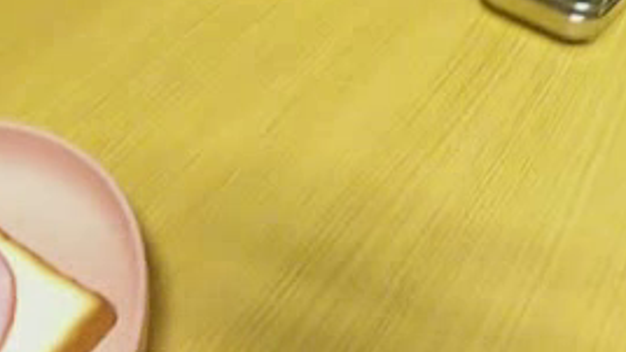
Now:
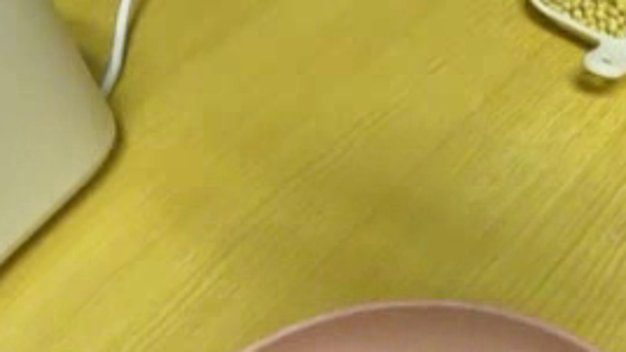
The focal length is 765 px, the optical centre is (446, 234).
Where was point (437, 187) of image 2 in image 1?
[18, 65]
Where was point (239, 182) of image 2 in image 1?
out of view
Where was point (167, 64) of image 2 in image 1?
out of view
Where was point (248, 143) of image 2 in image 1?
out of view
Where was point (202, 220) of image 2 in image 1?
out of view
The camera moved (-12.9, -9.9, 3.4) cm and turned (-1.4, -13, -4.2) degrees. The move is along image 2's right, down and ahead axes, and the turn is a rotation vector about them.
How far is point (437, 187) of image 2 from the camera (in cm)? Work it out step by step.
Match in image 1: (18, 65)
Lens distortion: too large to triangulate
Depth ≈ 35.4 cm
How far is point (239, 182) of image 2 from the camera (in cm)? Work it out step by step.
Match in image 1: out of view, so can't triangulate
Depth ≈ 36.0 cm
